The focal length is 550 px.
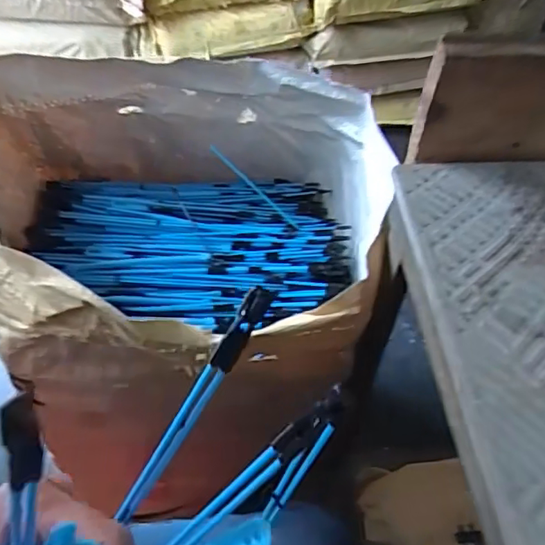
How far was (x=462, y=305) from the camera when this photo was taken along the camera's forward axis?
329 mm

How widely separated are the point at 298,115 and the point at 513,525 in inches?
18.16

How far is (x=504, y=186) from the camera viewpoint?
0.39 meters

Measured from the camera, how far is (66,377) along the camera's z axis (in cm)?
55.1

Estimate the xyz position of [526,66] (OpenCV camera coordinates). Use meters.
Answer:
(0.165, -0.134, 0.339)

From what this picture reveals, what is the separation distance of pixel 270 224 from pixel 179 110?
169mm

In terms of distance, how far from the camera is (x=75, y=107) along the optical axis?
0.58 m

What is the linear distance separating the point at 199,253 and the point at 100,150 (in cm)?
20.7

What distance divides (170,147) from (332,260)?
9.88 inches

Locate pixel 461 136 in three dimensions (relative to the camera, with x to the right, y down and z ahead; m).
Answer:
(0.138, -0.099, 0.386)

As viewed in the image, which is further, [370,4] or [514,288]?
[370,4]

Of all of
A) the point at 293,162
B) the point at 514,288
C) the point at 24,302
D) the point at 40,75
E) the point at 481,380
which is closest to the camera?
the point at 481,380

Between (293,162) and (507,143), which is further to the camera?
(293,162)

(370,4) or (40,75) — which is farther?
(370,4)

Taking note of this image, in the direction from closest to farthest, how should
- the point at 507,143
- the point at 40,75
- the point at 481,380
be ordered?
1. the point at 481,380
2. the point at 507,143
3. the point at 40,75

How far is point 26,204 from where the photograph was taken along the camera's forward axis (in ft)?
2.15

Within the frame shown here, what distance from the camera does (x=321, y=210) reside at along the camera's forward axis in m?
0.71

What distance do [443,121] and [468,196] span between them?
0.06 meters

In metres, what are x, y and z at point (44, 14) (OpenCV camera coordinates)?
(-0.500, -0.565, 1.157)

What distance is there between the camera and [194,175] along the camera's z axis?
71.4 cm

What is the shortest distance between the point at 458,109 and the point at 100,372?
39.5 centimetres

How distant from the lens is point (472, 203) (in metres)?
0.38

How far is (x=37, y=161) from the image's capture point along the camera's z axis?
664mm
